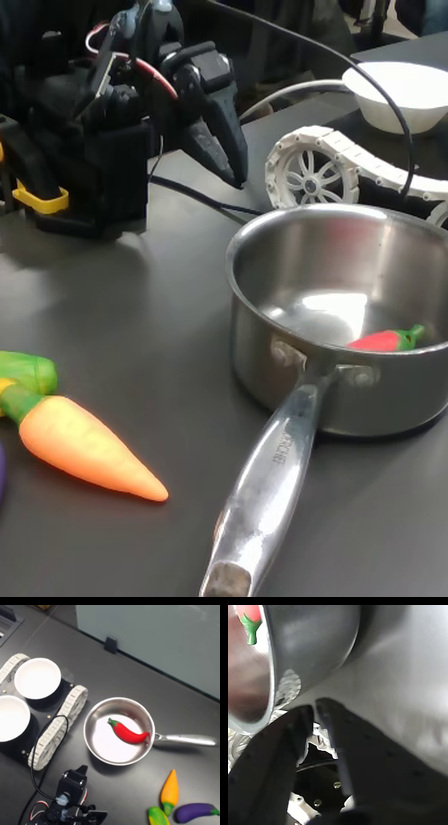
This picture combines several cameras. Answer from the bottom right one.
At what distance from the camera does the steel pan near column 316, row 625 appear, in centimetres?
17.8 centimetres

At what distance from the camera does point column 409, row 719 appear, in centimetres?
25.2 centimetres

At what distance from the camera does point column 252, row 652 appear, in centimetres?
32.0 centimetres

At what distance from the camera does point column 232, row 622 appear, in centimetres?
31.3 centimetres

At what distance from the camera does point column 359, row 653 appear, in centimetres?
25.5 centimetres

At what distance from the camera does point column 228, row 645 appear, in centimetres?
31.4 centimetres

